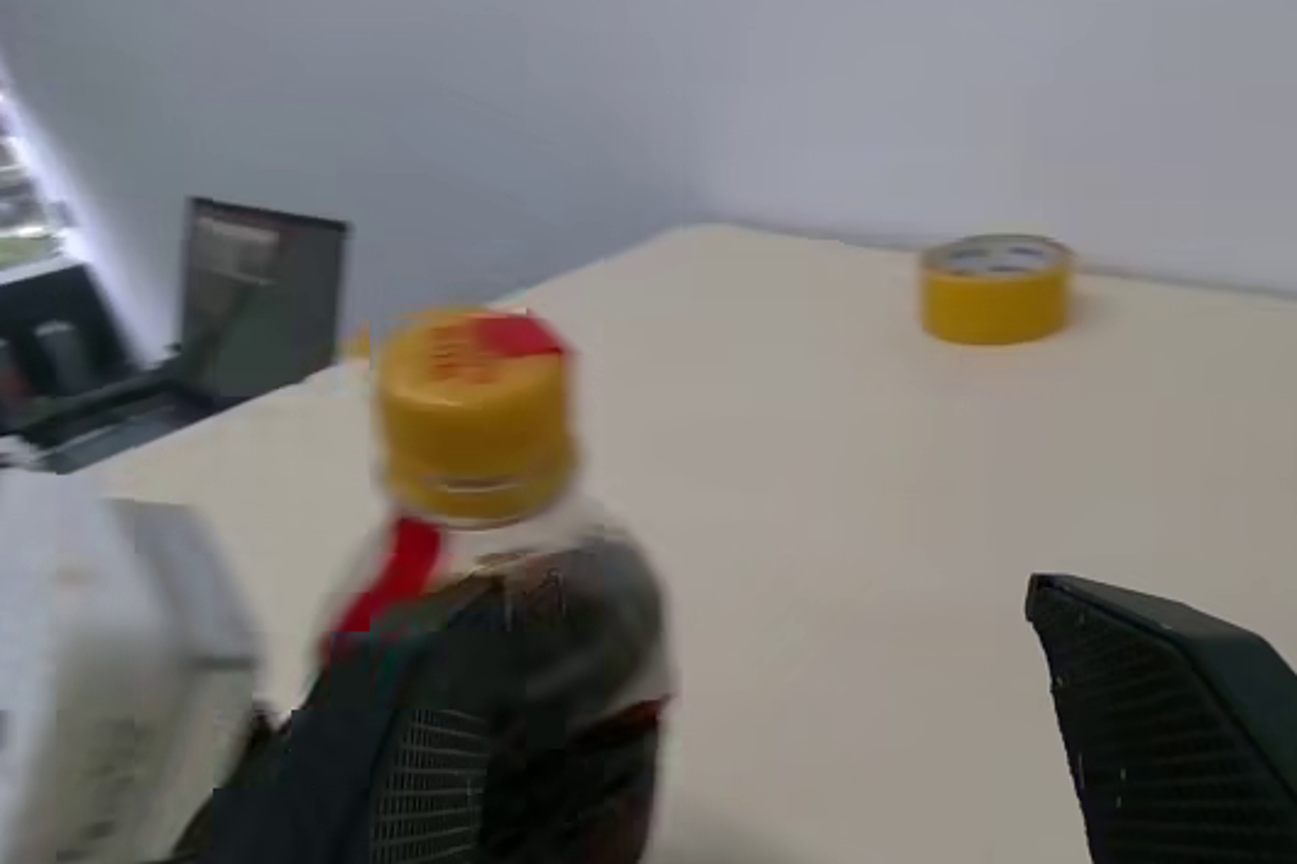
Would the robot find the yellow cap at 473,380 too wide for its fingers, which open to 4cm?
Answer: no
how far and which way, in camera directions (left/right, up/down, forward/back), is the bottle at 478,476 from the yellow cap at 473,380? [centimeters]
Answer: 0.0 to the right; 1.3 down; 0.3 forward
